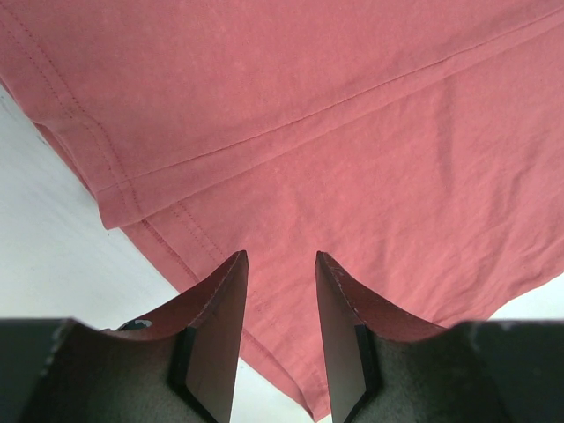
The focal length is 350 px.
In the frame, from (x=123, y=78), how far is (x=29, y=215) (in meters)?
0.089

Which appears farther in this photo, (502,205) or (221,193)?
(502,205)

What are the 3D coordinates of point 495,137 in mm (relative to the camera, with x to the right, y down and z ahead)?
(132, -50, 214)

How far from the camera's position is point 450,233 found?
0.237m

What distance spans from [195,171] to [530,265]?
0.846 feet

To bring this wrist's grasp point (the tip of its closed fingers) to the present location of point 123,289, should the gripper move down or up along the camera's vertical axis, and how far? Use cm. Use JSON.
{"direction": "down", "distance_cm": 2.6}

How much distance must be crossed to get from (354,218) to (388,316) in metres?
0.143

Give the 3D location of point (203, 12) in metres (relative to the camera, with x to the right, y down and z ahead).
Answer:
(-0.036, -0.091, 0.153)

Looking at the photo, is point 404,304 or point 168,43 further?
point 404,304

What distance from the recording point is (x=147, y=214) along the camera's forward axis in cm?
18.1

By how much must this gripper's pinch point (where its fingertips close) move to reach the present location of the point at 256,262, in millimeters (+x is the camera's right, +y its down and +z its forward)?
(-16, 11, 66)

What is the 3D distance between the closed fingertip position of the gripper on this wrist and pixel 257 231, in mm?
60

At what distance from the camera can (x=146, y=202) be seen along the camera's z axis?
0.588 feet

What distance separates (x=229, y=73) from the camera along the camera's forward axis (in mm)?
166

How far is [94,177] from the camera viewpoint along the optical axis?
0.171 m

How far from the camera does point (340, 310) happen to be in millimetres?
85

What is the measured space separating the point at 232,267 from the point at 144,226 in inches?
3.66

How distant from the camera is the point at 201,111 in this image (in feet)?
0.559

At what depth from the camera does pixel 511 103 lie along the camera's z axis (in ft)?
0.679

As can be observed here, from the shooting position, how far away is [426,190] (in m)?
0.220

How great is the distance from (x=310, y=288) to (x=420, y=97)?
136 millimetres

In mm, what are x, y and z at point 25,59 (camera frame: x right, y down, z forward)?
(-110, -67, 145)

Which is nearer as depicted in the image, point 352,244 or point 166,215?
point 166,215

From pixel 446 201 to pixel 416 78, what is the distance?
0.084 m

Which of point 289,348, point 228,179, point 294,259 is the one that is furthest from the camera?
point 289,348

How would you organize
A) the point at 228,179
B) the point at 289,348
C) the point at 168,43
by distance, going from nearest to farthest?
the point at 168,43 → the point at 228,179 → the point at 289,348

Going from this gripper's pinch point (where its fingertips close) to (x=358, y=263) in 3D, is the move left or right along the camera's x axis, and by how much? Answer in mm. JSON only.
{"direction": "right", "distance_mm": 51}
